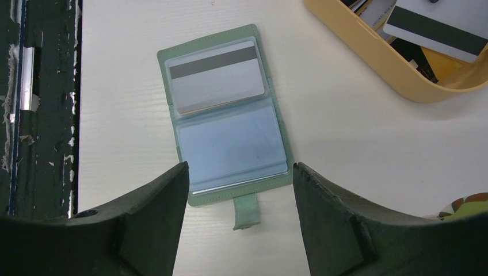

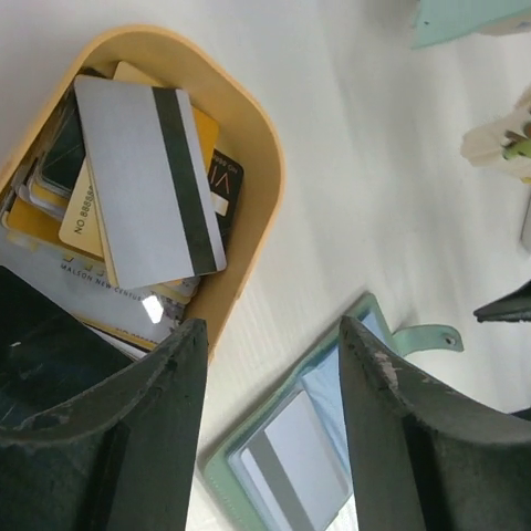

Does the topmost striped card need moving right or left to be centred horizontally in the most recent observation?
Right.
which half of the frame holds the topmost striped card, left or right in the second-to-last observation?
Right.
